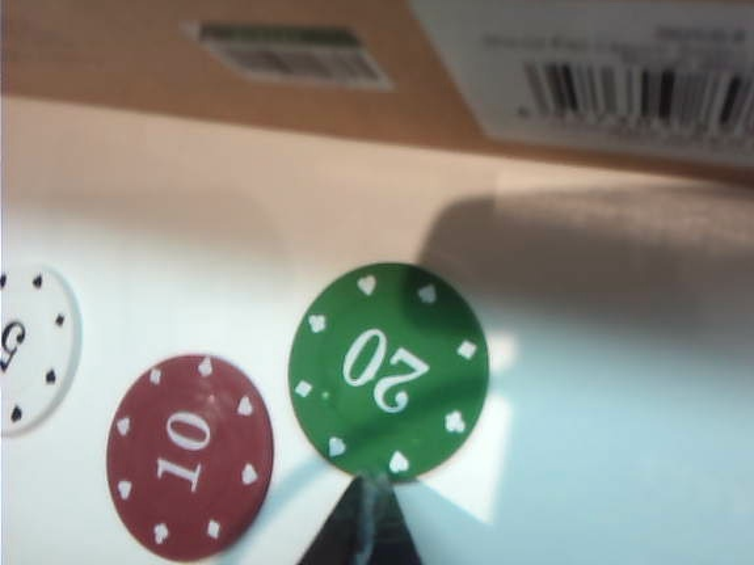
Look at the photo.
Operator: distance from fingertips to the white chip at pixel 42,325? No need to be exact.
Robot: About 4 in.
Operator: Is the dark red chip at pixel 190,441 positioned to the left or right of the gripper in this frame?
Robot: Left.
